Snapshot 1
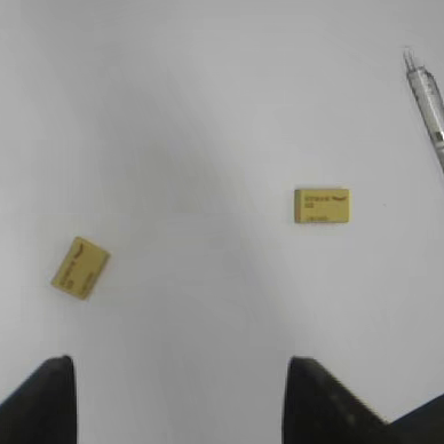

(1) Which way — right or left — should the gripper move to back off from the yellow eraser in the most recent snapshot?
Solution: right
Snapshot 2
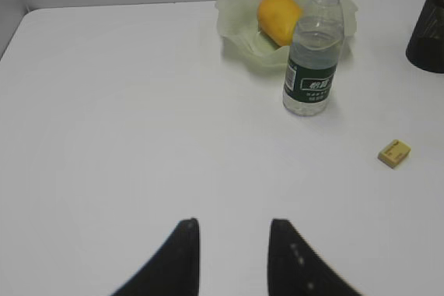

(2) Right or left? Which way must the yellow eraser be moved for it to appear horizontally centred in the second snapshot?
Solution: left
